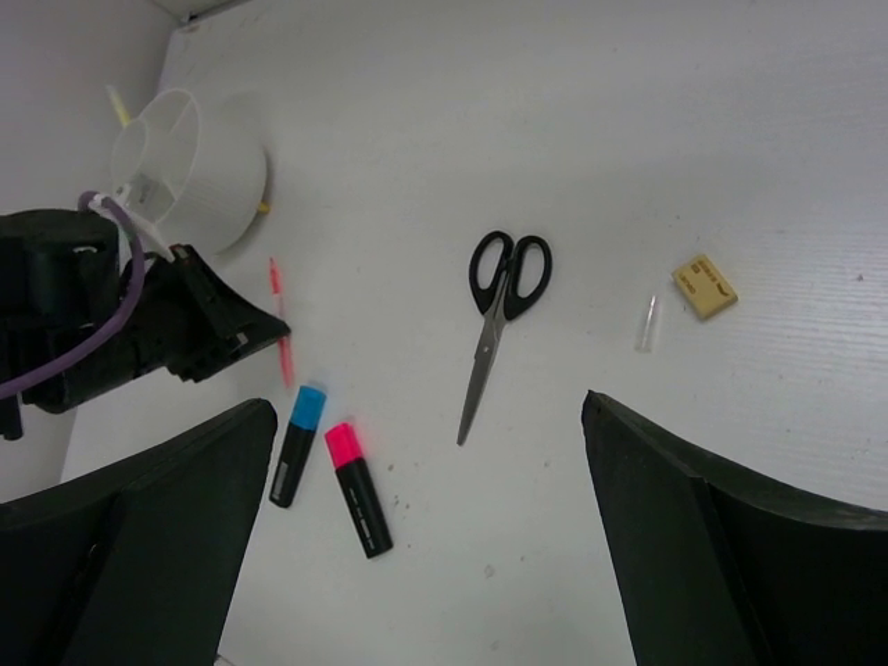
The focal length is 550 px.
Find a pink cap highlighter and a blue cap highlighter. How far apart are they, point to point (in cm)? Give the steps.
Pink cap highlighter: pixel (350, 464), depth ≈ 42.8 cm
Blue cap highlighter: pixel (310, 401), depth ≈ 46.7 cm
Offset across the image ≈ 6.0 cm
Depth offset = 46.7 − 42.8 = 3.9 cm
Distance = √(offset across the image² + depth offset²) = √(6.0² + 3.9²) = 7.2 cm
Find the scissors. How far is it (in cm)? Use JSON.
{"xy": [497, 301], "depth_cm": 39.4}
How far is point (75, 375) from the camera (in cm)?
33.0
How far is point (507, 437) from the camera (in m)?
0.376
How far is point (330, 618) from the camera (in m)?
0.430
